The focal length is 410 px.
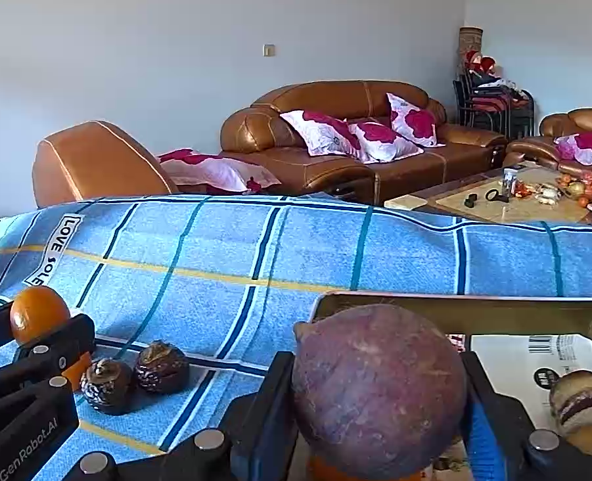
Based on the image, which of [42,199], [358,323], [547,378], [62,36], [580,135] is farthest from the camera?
[580,135]

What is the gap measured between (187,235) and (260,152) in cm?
200.8

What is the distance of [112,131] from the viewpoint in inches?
47.03

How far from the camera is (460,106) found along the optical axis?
365.1 cm

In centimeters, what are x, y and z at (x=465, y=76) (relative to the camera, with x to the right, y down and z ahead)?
(159.2, -163.5, 347.1)

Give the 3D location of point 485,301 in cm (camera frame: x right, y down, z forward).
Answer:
(11.6, 3.8, 22.8)

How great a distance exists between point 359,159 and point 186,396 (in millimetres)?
2144

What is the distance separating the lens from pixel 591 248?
0.261 meters

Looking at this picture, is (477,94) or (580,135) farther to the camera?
(477,94)

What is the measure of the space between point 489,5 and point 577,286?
4.539 m

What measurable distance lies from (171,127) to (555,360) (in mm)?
2450

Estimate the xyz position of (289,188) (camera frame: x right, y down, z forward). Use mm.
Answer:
(-34, -245, 1921)

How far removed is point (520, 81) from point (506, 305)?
13.952ft

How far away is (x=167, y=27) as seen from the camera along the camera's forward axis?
2108mm

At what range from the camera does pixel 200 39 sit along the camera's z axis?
2264 millimetres

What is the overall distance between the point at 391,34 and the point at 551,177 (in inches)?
83.54

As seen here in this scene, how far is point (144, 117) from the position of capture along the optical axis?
7.286 ft

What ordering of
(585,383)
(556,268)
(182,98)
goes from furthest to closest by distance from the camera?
(182,98)
(556,268)
(585,383)

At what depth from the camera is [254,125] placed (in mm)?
2380

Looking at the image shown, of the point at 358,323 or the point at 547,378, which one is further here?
the point at 547,378

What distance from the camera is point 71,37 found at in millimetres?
1780

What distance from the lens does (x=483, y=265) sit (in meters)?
0.275

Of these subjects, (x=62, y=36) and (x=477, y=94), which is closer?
(x=62, y=36)
